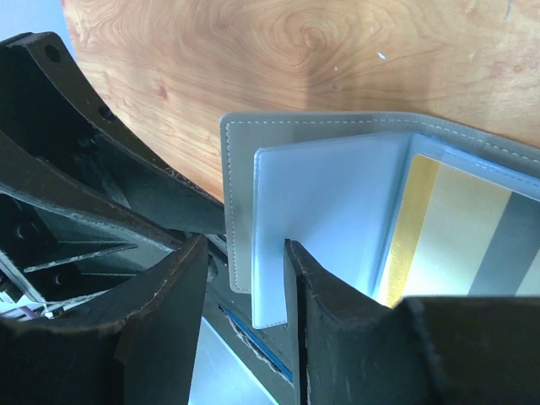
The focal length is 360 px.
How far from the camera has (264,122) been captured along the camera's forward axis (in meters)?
0.130

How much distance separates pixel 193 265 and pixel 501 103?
11.2 cm

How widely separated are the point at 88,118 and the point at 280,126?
8.9cm

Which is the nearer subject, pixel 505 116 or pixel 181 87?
pixel 505 116

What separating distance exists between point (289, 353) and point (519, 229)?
8.84 inches

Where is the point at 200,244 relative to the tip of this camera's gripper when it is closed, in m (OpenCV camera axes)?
(-0.015, -0.002, -0.017)

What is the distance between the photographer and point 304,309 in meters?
0.077

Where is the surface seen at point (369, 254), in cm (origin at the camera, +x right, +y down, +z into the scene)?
(4.4, 2.3, 16.1)

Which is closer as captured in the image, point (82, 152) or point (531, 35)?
point (531, 35)

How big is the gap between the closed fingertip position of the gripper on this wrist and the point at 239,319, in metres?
0.231

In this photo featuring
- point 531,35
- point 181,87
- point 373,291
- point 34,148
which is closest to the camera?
point 531,35

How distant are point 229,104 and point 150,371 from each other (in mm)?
202

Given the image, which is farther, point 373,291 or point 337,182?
point 373,291

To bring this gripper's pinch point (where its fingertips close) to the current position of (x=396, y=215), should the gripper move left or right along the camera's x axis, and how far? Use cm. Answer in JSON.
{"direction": "right", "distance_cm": 6.3}

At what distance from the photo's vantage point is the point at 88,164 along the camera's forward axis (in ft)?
0.550

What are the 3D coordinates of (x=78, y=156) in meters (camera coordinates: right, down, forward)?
(-0.090, -0.022, 0.166)

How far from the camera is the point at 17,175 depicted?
12.6cm

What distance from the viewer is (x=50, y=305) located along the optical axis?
16.3 centimetres

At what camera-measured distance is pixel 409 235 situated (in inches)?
5.86

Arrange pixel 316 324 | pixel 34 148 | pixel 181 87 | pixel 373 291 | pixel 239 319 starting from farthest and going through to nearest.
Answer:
pixel 239 319 > pixel 181 87 > pixel 373 291 > pixel 34 148 > pixel 316 324

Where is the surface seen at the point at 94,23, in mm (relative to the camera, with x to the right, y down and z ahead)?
(-214, -219, 431)

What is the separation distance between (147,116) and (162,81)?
7.1cm

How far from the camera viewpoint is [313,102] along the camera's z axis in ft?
0.602

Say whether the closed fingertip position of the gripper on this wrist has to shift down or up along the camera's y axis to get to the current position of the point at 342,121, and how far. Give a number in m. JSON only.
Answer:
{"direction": "up", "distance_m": 0.047}

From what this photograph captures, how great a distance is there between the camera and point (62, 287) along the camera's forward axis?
16.5 cm

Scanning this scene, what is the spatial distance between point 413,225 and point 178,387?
0.341ft

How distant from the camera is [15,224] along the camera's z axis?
144 mm
